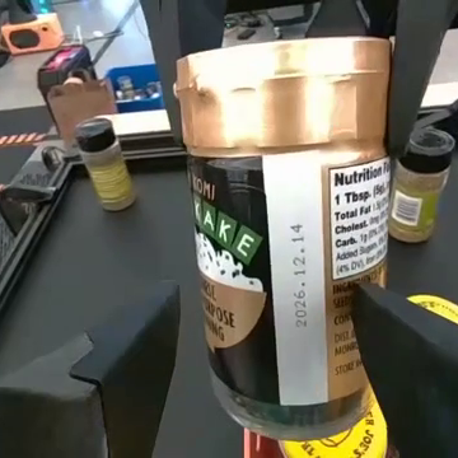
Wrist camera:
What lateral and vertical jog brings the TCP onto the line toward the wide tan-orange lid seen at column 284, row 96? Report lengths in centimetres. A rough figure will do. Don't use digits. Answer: right by zero centimetres, then up by five centimetres
